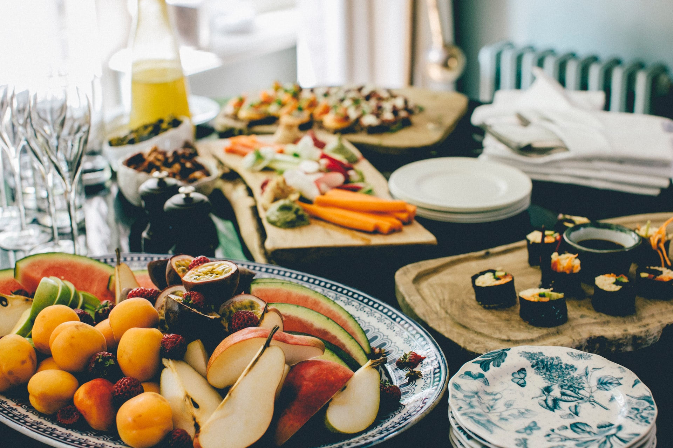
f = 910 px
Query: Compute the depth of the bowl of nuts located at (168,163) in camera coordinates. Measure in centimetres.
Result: 117.4
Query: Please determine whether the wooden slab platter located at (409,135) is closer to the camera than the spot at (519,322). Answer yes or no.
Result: No
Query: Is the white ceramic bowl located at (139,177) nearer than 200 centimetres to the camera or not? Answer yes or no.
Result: Yes
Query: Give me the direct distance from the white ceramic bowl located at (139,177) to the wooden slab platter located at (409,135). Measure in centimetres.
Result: 46.9
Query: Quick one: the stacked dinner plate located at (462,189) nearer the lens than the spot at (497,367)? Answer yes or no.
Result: No
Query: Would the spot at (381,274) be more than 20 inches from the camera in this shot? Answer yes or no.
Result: Yes
